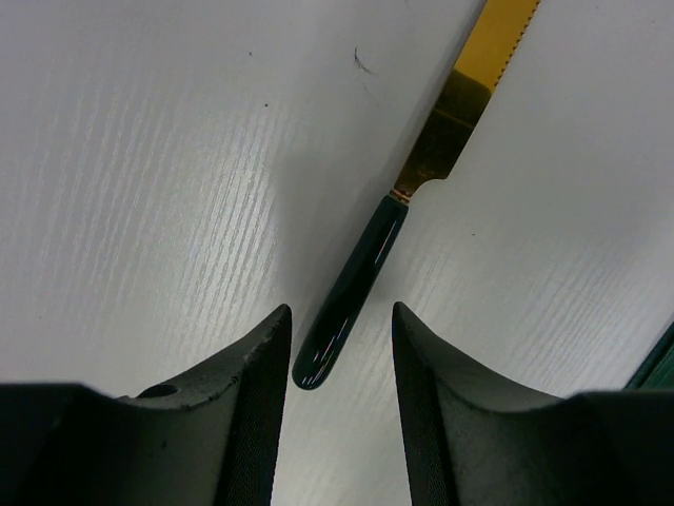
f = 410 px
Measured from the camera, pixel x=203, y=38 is 5.2in away.
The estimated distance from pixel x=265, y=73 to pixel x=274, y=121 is 0.6in.
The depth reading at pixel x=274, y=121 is 5.5in.
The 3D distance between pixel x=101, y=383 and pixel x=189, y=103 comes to 4.8in.
